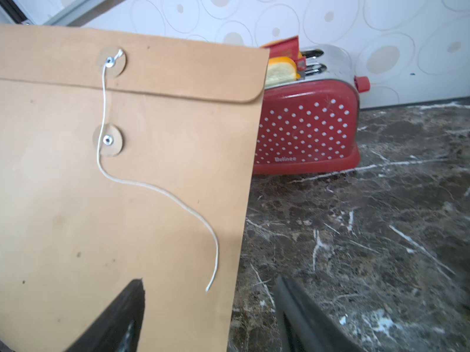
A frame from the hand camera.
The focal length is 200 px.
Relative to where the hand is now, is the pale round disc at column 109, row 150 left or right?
Left.
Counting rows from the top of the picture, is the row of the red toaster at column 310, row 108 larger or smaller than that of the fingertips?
Smaller.
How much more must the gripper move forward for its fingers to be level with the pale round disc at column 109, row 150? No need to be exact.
9 centimeters.
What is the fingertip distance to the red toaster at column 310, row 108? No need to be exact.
33 centimeters.
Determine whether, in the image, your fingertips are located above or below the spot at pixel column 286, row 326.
Above.
